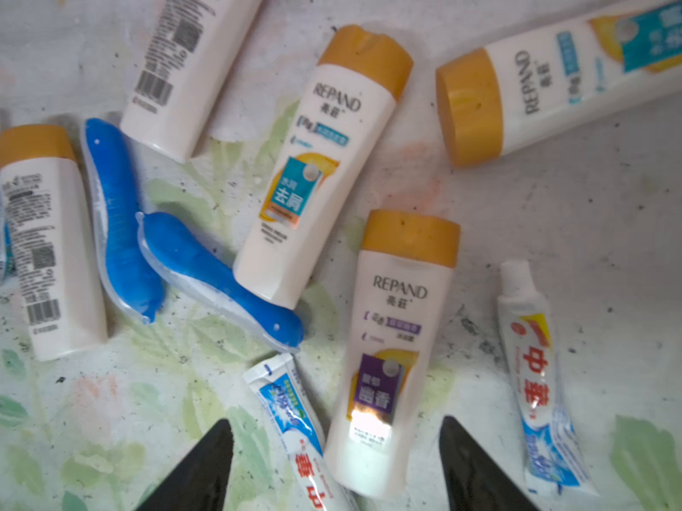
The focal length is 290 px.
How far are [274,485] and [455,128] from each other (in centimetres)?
19.6

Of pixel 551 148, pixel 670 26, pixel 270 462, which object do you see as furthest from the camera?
pixel 270 462

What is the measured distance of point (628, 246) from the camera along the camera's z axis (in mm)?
134

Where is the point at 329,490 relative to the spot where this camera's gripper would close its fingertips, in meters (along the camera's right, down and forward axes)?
(-0.004, 0.055, 0.045)

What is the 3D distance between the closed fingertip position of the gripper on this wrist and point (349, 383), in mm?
38

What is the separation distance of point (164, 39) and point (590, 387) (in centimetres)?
25.1

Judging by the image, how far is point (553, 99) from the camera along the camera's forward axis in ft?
0.378

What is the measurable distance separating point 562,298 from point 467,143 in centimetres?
8.3

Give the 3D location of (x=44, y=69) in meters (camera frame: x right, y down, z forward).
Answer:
(-0.181, -0.106, 0.174)

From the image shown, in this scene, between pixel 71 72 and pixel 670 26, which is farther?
pixel 71 72

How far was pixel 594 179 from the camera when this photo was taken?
5.34 inches

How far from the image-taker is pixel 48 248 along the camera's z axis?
0.148 meters

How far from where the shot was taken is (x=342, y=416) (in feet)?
0.431

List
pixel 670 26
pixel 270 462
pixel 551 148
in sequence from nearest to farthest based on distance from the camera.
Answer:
pixel 670 26 → pixel 551 148 → pixel 270 462

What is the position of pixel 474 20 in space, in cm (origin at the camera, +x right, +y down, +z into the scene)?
(6.3, -10.3, 14.2)

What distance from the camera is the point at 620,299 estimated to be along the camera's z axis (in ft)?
0.443

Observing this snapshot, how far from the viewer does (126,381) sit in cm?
17.0

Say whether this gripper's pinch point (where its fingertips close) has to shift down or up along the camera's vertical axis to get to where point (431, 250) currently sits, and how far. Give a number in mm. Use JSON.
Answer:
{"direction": "up", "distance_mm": 56}

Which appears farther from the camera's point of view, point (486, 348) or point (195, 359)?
point (195, 359)

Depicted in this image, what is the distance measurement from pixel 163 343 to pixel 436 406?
158 mm

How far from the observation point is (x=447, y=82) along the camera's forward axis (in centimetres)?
12.4

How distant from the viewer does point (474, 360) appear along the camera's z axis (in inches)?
5.70

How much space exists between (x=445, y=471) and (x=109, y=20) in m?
0.265

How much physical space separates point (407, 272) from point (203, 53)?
13.3 cm

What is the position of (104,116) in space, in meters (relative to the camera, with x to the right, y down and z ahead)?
(-0.140, -0.077, 0.169)

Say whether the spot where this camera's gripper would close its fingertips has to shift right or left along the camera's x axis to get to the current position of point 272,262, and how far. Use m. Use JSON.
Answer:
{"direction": "left", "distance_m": 0.030}

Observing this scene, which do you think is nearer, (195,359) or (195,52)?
(195,52)
